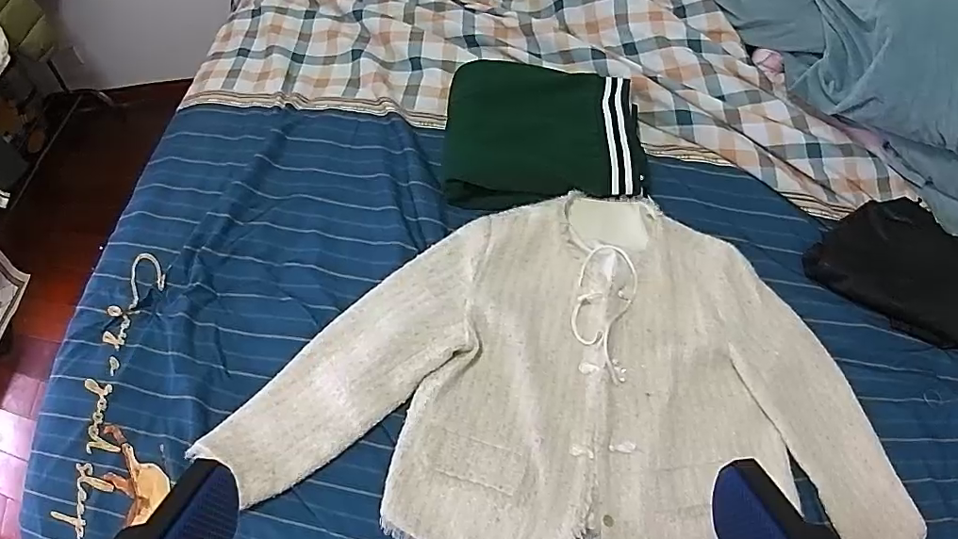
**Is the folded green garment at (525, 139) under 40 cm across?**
Yes.

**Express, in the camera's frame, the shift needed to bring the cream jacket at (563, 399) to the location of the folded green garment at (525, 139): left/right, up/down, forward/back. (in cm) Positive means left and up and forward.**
(3.3, 34.8, 13.3)

